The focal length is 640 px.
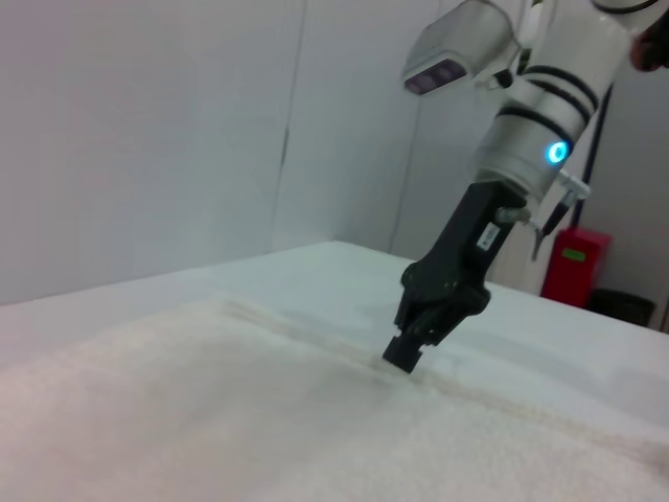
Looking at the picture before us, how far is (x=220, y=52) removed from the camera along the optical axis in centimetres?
62.3

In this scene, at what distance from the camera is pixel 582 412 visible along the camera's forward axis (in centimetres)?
48.2

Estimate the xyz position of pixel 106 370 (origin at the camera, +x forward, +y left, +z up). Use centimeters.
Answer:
(42.2, 14.5, -7.7)

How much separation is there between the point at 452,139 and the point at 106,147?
0.781 meters

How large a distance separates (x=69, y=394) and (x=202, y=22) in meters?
0.366

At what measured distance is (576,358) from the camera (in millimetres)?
600

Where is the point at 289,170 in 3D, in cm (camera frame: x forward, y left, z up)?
(77.9, 4.7, 10.1)

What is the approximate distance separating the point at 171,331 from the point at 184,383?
0.302 ft

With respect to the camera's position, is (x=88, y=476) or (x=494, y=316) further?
(x=494, y=316)

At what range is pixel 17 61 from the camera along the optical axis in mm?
450

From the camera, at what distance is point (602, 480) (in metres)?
0.385

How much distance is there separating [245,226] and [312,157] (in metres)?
0.148

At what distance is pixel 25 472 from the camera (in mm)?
310

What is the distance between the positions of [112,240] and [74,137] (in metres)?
0.099

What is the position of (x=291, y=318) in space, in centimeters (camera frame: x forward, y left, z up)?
(57.1, 3.3, -5.8)

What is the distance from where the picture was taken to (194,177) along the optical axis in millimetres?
636

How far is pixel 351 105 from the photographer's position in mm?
871

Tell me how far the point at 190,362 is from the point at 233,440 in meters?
0.104

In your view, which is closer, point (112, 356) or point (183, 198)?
point (112, 356)

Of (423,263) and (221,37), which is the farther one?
(221,37)

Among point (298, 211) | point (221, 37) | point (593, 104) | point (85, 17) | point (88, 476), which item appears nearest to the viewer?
point (88, 476)

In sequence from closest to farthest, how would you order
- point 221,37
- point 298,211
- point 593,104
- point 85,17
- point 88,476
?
point 88,476 < point 593,104 < point 85,17 < point 221,37 < point 298,211

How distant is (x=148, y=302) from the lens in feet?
1.845
